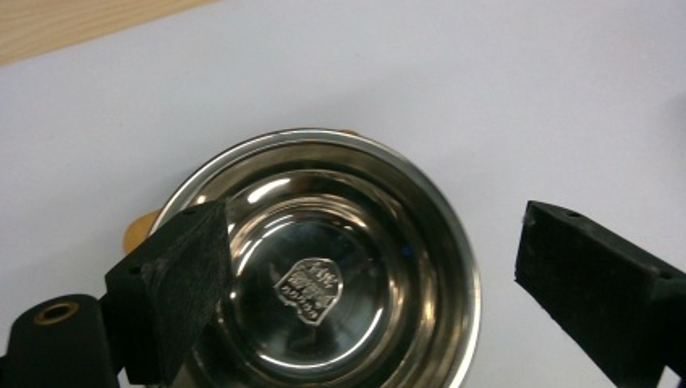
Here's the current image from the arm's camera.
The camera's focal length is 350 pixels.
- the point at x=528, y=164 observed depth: 0.227 meters
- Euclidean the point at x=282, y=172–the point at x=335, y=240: 0.049 meters
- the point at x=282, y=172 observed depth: 0.167 meters
